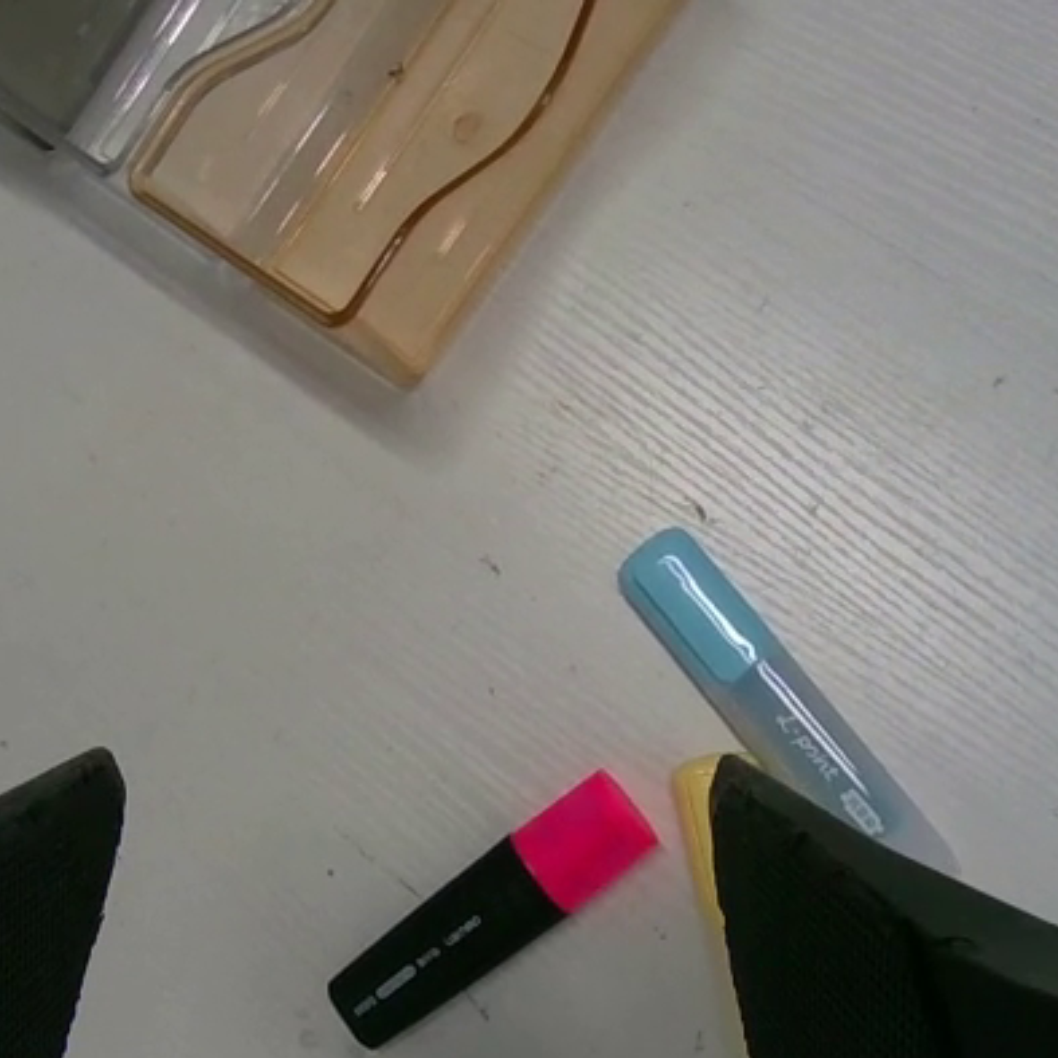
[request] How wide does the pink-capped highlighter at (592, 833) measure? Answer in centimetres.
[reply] 2.6 centimetres
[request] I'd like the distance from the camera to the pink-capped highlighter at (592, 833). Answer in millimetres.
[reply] 284 millimetres
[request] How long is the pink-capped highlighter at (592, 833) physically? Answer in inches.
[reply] 4.1 inches
